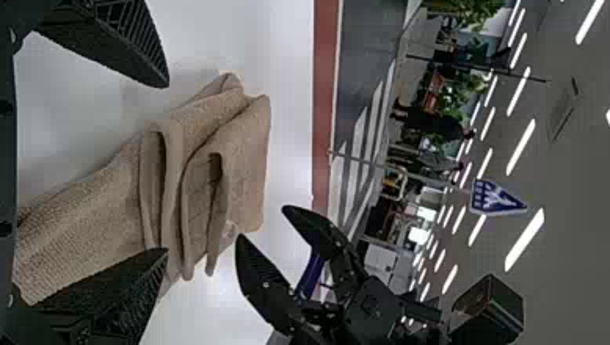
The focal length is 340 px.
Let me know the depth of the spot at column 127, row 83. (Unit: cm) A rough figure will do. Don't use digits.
twenty-four centimetres
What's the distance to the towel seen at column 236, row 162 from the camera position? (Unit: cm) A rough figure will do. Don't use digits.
thirty-two centimetres
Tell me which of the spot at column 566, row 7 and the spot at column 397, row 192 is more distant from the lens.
the spot at column 397, row 192
